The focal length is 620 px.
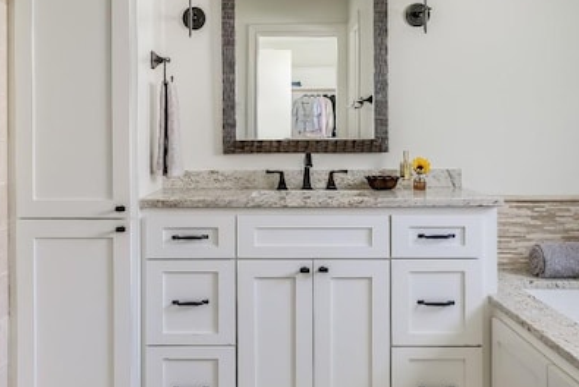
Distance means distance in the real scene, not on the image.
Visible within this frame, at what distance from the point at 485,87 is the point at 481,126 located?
7.1 inches

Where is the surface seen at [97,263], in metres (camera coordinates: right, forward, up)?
(-0.72, 2.29, -0.26)

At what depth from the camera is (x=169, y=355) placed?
7.71ft

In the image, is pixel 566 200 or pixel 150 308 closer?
pixel 150 308

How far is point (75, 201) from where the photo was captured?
2.27 meters

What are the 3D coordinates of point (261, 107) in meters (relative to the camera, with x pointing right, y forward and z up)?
(-0.13, 2.80, 0.39)

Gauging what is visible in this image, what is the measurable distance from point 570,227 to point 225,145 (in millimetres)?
1622

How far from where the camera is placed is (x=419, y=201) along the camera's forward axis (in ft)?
7.62

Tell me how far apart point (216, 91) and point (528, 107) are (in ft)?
4.68

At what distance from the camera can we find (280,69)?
277cm

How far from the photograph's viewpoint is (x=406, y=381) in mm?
2382

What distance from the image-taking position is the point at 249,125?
2806 mm

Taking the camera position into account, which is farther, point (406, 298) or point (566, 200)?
point (566, 200)

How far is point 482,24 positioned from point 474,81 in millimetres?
262

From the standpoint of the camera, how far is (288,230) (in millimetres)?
2341

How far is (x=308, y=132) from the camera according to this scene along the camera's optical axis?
9.20ft

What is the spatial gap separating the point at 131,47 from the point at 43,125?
44cm

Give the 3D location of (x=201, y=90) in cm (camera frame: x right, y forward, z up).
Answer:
(-41, 280, 48)

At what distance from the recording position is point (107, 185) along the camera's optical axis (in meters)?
2.27

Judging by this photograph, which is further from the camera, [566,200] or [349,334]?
[566,200]

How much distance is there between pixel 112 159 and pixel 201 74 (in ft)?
2.37
